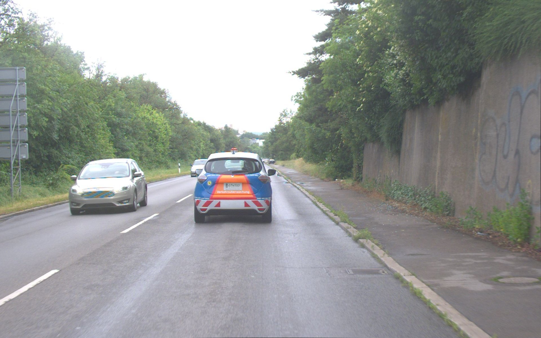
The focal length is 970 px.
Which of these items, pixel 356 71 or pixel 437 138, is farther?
pixel 356 71

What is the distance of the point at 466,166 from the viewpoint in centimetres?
1932

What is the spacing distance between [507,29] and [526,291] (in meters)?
5.84

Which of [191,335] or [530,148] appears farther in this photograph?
[530,148]

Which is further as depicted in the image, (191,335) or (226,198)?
(226,198)

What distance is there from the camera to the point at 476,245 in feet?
48.6

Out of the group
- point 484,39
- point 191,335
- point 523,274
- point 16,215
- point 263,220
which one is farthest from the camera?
point 16,215

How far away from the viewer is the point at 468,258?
13117 millimetres

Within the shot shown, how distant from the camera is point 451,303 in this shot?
946 centimetres

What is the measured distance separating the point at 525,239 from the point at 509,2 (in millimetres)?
3793

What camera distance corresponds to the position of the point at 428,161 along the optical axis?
79.0ft

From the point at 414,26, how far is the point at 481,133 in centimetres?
289

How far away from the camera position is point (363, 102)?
101 ft

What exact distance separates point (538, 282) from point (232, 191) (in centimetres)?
1009

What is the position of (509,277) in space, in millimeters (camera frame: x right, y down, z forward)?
(2772, 1285, 11123)

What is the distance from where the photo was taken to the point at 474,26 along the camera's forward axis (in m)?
17.0

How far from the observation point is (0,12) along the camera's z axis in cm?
5162

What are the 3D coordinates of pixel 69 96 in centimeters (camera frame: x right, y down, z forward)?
(-942, -326, 4559)

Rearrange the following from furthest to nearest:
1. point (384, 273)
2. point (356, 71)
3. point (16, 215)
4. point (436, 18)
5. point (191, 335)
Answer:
point (356, 71)
point (16, 215)
point (436, 18)
point (384, 273)
point (191, 335)

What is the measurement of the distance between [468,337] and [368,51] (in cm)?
2235

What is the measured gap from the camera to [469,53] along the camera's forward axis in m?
17.9

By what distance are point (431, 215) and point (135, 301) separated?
1215 cm

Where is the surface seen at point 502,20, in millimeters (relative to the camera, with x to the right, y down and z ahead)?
(3705, -2281, 15299)
